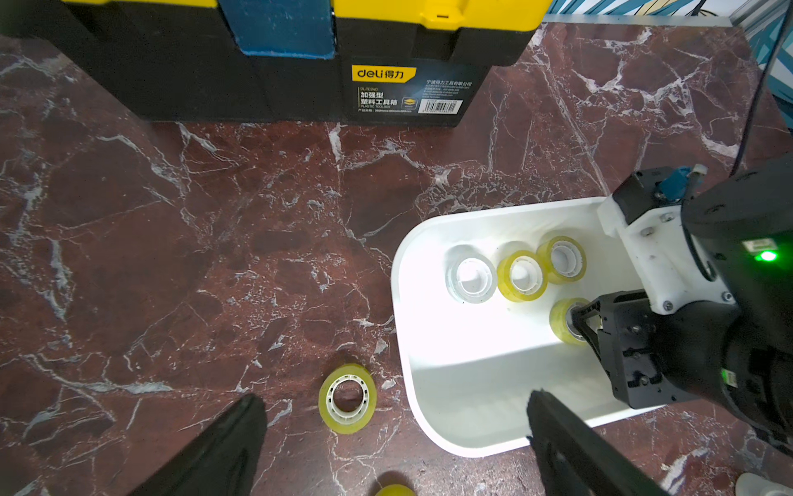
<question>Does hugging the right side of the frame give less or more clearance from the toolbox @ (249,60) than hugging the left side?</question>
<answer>More</answer>
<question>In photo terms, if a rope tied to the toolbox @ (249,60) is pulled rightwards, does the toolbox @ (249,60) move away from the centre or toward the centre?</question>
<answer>Toward the centre</answer>
